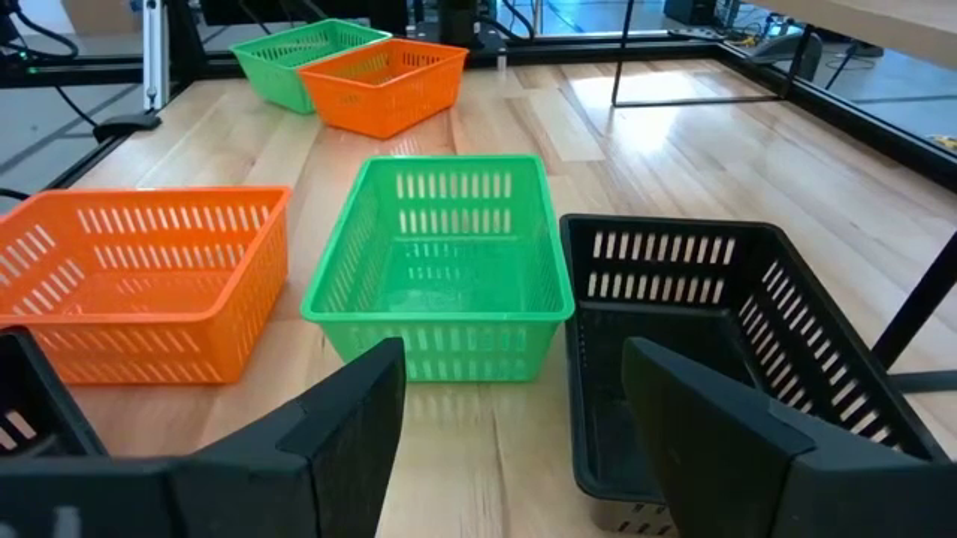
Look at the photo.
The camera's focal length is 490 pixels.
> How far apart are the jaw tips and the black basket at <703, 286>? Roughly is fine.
19 cm in a straight line.
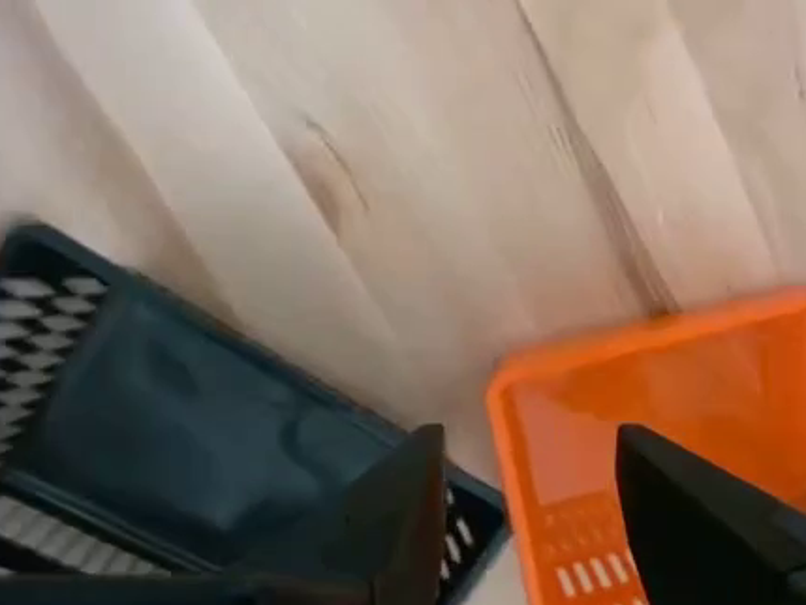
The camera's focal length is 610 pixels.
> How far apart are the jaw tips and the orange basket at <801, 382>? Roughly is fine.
18 cm in a straight line.
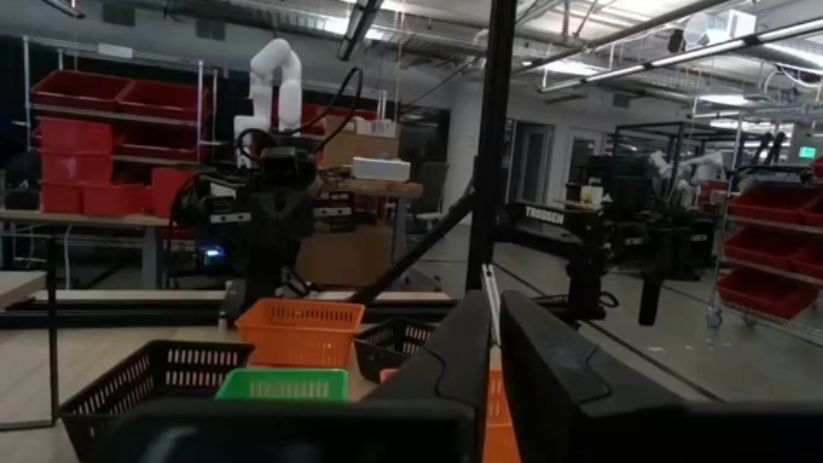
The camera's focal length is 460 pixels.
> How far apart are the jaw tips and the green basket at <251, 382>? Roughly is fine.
43 cm in a straight line.
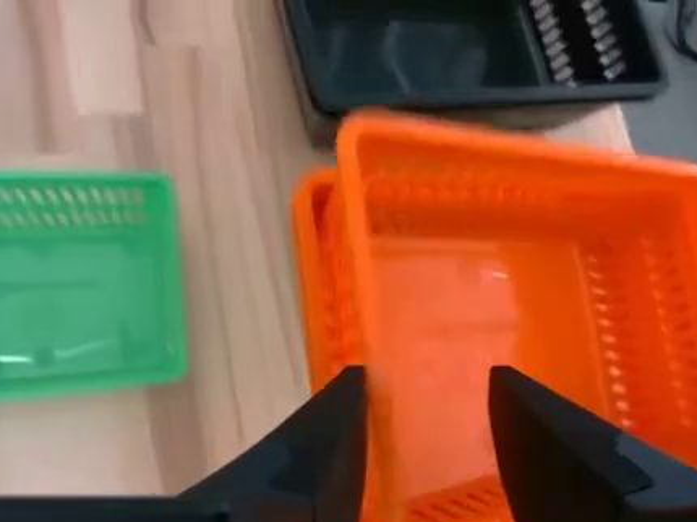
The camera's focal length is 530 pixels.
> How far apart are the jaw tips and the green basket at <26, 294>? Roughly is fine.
29 cm in a straight line.
